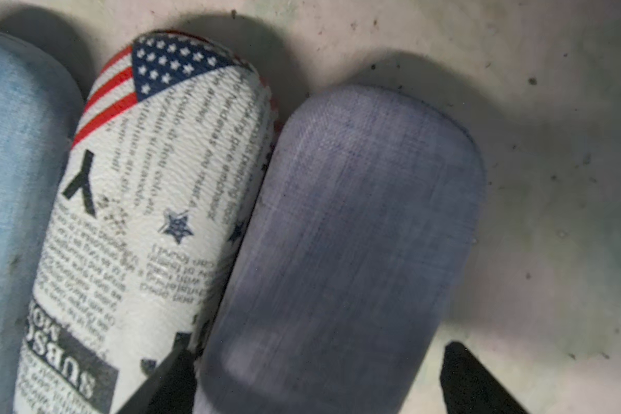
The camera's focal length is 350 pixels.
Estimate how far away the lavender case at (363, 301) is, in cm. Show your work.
Actual span ≈ 5.6 cm
Edges: (238, 257), (437, 328)
Span in the image = sqrt((437 - 238)^2 + (328 - 257)^2) = 211 px
Depth = focal length * actual span / span in the image = 350 * 5.6 / 211 = 9.3 cm
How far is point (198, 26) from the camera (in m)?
0.12
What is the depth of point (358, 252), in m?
0.09
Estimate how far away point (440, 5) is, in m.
0.11
